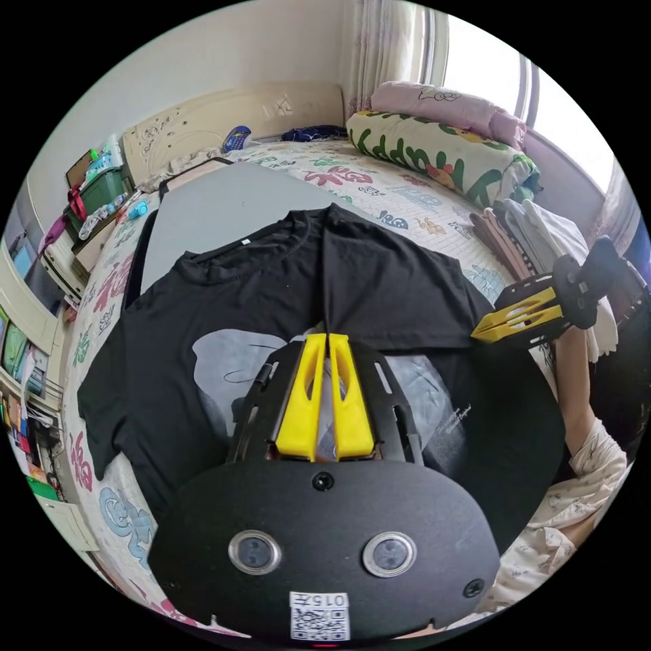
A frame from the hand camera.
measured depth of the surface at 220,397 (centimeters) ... 34.6
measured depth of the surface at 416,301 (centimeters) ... 45.7
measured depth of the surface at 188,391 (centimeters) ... 34.5
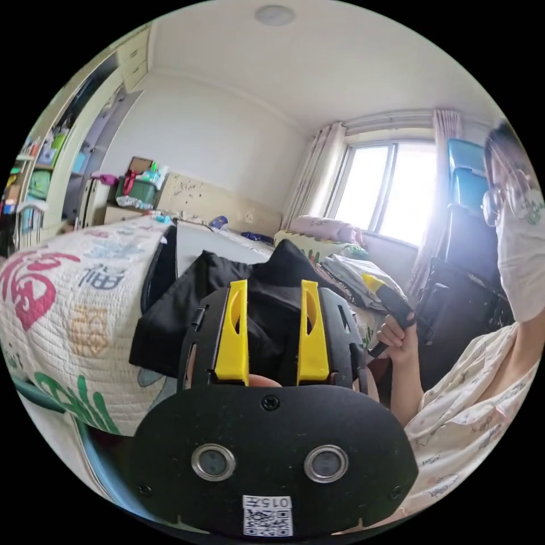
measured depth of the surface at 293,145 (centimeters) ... 446.5
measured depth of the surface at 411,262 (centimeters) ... 219.5
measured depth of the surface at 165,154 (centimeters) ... 294.5
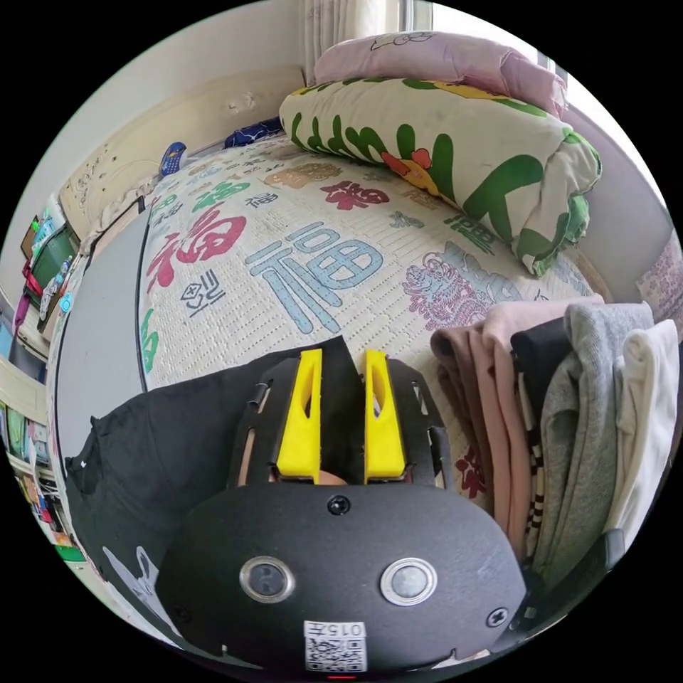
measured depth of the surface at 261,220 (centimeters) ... 54.9
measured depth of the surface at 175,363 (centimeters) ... 34.6
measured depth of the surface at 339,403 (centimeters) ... 32.0
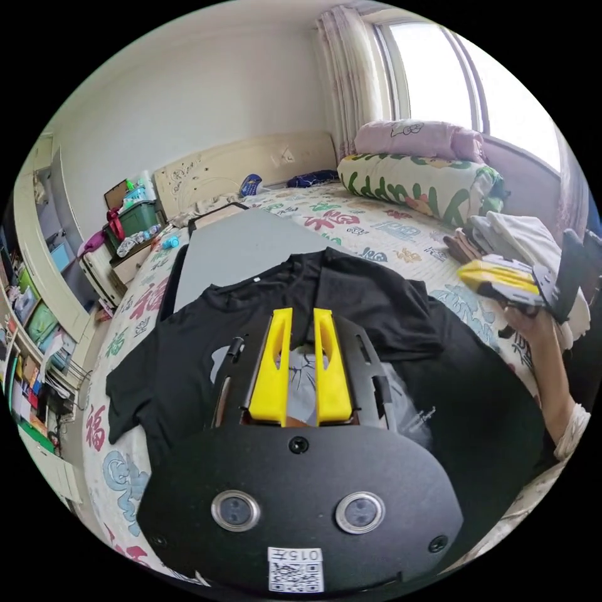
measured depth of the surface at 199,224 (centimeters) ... 207.0
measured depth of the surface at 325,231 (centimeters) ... 109.2
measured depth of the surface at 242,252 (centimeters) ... 103.8
